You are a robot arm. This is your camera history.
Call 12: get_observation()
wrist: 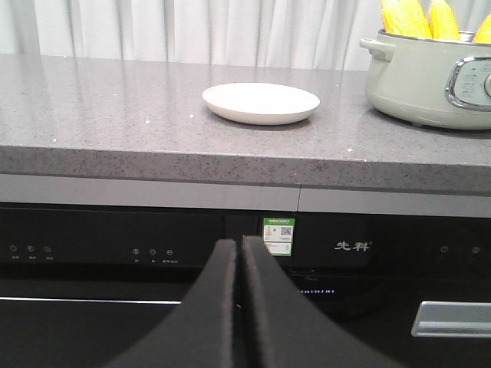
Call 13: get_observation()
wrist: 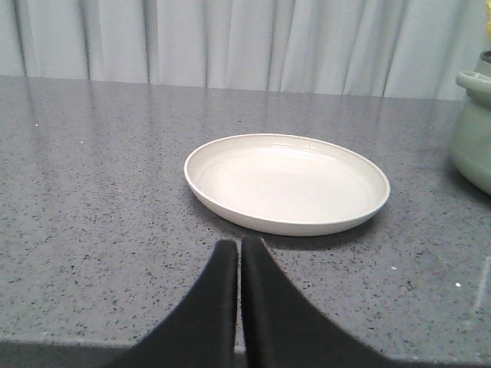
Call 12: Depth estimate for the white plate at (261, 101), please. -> 0.695 metres
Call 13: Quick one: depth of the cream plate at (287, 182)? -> 0.397 metres
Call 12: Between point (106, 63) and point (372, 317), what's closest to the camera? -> point (372, 317)
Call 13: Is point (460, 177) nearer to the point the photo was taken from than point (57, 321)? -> no
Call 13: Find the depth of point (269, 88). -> 0.808 metres
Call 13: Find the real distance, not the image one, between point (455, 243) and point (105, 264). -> 0.285 metres
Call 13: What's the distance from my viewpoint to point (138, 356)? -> 0.061 metres
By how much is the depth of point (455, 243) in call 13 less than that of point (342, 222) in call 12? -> 0.215 metres
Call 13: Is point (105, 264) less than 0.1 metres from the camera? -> no
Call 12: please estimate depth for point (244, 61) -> 1.059 metres
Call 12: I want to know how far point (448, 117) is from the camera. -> 0.565 metres
